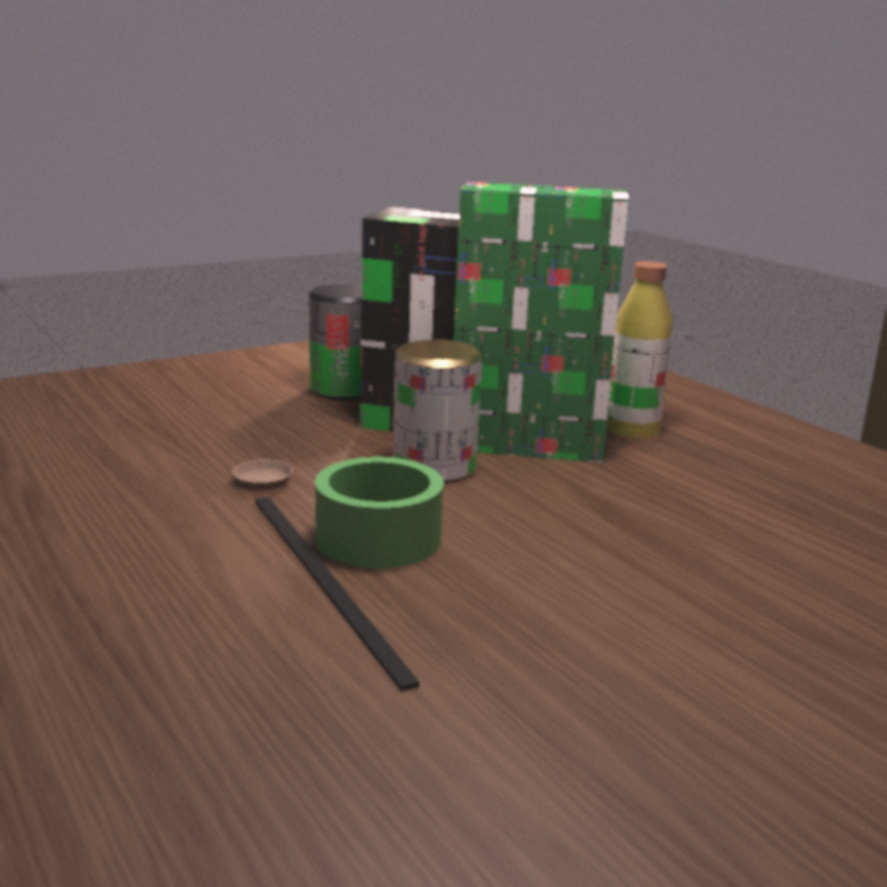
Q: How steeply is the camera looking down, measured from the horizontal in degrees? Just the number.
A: 21
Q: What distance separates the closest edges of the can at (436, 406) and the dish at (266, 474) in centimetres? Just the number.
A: 8.9
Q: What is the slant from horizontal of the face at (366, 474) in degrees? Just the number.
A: 90
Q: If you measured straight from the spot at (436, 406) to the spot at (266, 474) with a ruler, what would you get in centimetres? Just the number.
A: 16.0
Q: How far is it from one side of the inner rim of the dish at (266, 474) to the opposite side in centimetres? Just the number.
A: 4.9
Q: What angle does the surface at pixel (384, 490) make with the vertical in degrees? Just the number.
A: 0
